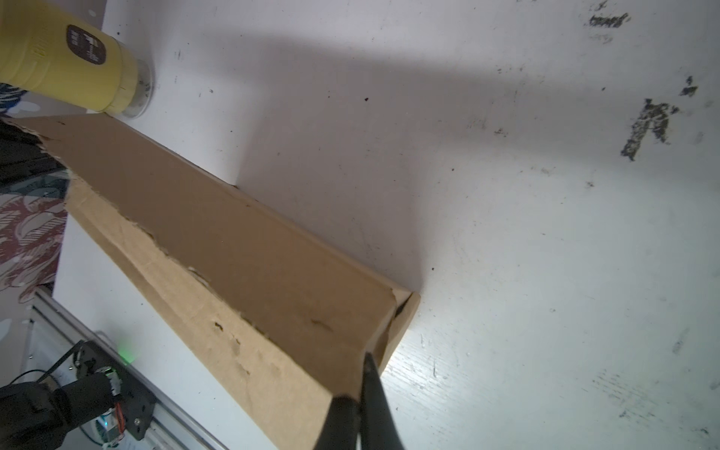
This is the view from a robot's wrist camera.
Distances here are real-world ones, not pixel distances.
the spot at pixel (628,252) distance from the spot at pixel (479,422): 194 mm
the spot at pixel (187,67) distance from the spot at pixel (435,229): 440 mm
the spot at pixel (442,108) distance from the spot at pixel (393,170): 77 mm
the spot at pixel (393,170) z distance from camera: 278 mm
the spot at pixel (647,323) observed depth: 204 mm
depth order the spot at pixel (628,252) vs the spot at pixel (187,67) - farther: the spot at pixel (187,67)
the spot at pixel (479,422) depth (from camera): 245 mm
